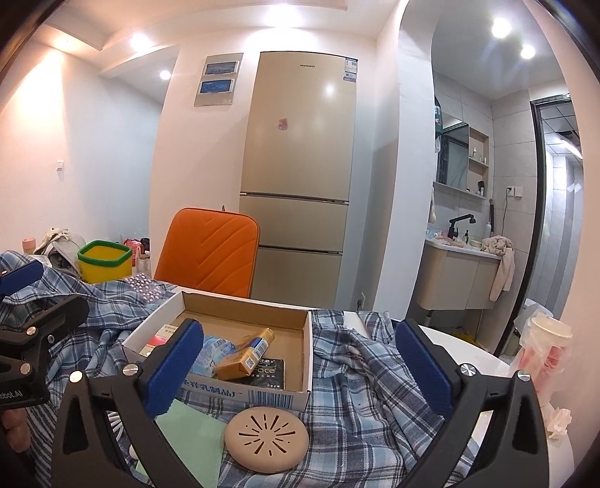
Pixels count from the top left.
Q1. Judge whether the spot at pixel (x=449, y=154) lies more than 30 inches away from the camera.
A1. Yep.

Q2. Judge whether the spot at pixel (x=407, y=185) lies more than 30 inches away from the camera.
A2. Yep.

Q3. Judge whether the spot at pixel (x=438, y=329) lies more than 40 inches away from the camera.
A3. Yep.

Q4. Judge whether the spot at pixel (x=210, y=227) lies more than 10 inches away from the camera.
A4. Yep.

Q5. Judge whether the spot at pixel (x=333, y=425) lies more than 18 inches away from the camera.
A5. Nope.

